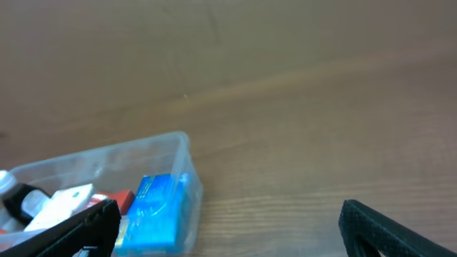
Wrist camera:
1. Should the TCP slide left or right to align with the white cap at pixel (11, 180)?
Left
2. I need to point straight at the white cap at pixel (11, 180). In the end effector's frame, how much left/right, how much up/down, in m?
0.321 meters left, 0.143 meters down
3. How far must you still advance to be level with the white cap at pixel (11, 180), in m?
Approximately 0.203 meters
